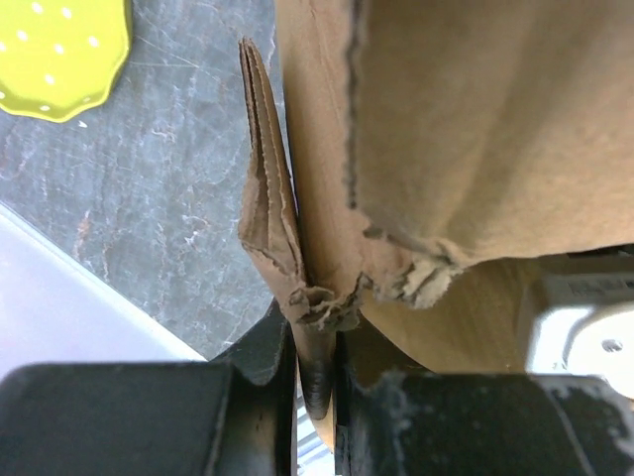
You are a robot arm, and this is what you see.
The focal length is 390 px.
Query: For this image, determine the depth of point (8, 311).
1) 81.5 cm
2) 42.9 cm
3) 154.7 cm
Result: 2) 42.9 cm
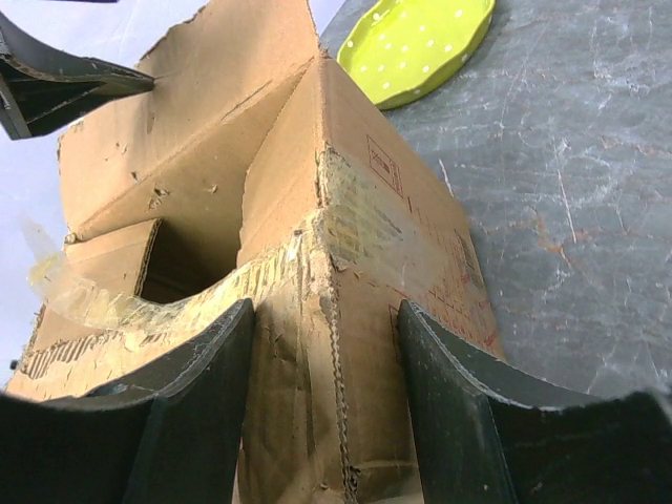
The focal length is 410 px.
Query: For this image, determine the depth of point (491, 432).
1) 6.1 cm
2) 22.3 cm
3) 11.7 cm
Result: 1) 6.1 cm
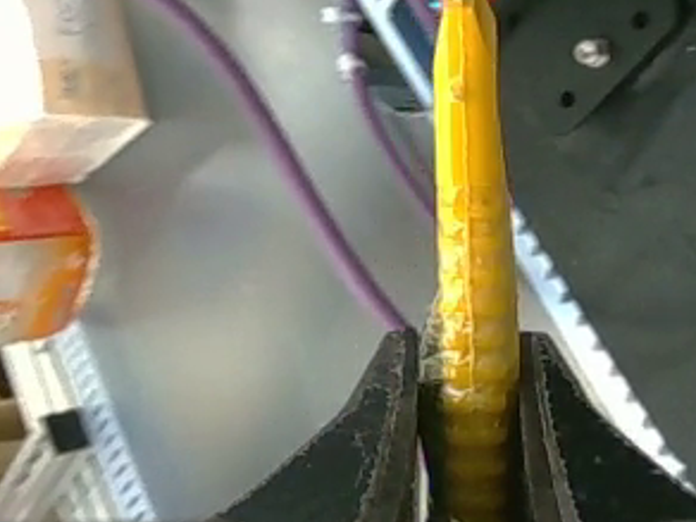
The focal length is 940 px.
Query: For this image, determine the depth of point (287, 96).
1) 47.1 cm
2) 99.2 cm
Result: 1) 47.1 cm
